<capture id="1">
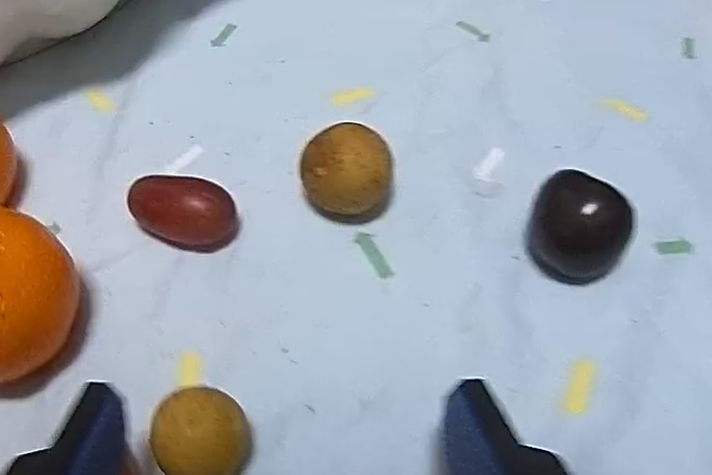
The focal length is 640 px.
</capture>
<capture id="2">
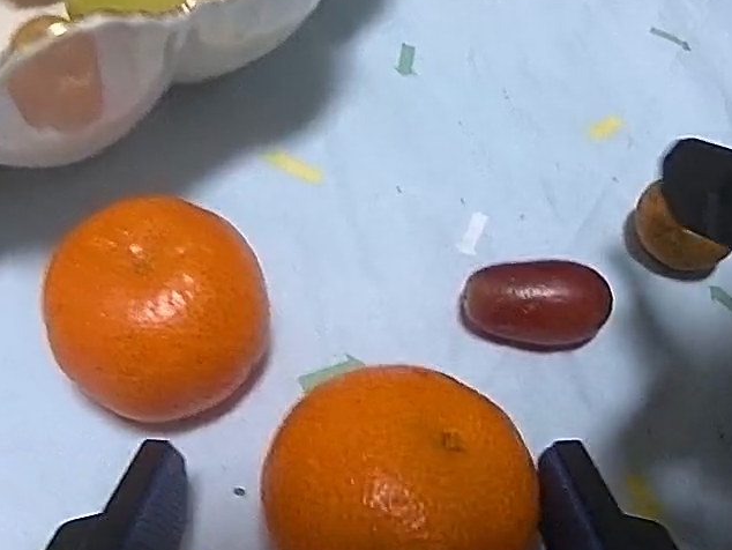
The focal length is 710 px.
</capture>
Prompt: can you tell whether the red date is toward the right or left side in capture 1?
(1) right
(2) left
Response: (2)

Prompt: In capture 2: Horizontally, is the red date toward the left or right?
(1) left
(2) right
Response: (2)

